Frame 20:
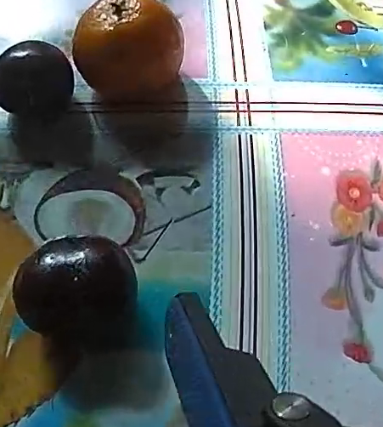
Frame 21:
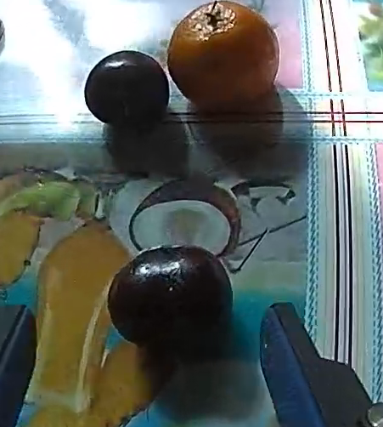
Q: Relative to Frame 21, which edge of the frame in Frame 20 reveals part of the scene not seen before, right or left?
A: right
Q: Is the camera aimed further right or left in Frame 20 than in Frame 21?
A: right
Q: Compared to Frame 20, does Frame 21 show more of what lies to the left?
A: yes
